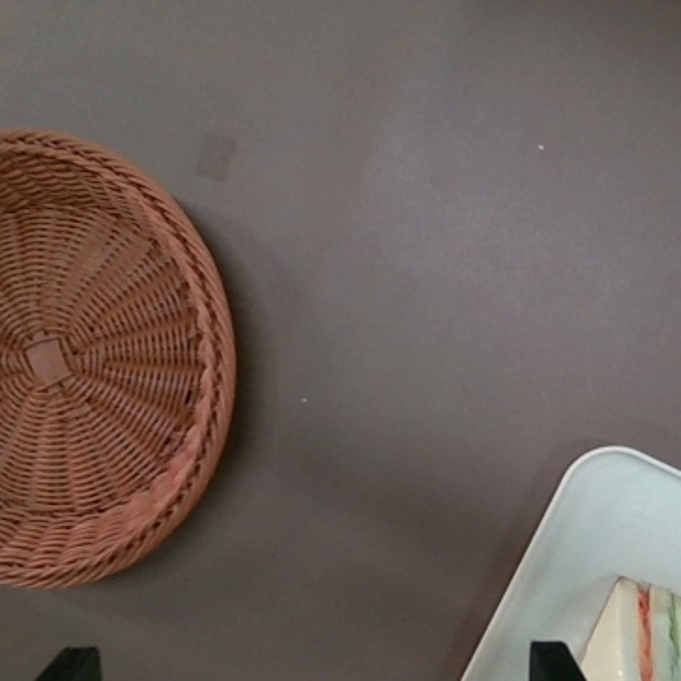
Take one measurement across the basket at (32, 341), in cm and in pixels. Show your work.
Actual span ~ 28.8 cm
Edge pixels: (31, 133), (31, 584)
Span in the image = 584 - 133 = 451 px
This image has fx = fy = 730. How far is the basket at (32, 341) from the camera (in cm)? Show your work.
Distance from the camera = focal length * actual span / span in the image = 730 * 28.8 / 451 = 46.6 cm
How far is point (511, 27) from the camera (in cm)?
45.7
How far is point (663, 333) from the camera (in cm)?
44.9
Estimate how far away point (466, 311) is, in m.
0.470
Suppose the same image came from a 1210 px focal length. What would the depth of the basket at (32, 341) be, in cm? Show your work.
Distance from the camera = focal length * actual span / span in the image = 1210 * 28.8 / 451 = 77.3 cm
